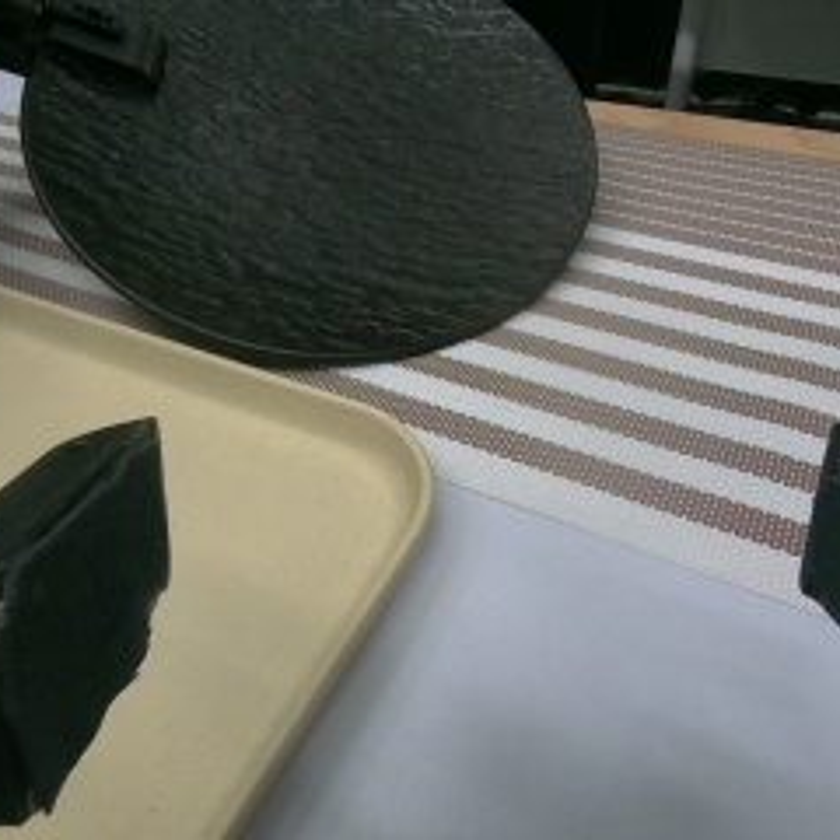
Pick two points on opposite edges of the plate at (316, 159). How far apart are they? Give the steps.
True span ≈ 20.5 cm
Edge pixels: (33, 183), (596, 183)
Span in the image = 596 - 33 = 563 px
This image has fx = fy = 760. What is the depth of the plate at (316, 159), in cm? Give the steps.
Distance from the camera = focal length × true span / span in the image = 760 × 20.5 / 563 = 27.7 cm
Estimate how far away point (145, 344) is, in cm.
23.4
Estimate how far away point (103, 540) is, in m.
0.073
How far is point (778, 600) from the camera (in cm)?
17.1
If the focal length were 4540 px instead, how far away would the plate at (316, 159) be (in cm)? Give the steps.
Distance from the camera = focal length × true span / span in the image = 4540 × 20.5 / 563 = 165.3 cm
